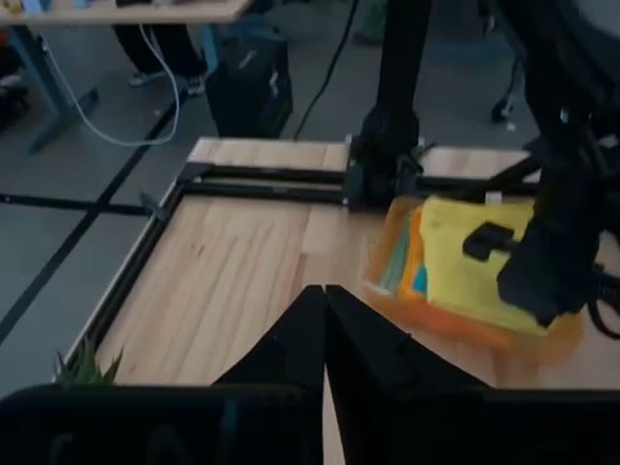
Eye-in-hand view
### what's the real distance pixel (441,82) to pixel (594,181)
Approximately 266.1 cm.

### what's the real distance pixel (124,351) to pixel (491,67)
Approximately 294.2 cm.

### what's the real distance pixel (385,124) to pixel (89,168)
Approximately 222.1 cm.

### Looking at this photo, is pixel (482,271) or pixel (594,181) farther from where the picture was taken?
It's pixel (482,271).

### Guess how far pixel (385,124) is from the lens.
Pixel (385,124) sits about 61.0 cm away.

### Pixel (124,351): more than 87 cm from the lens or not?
no

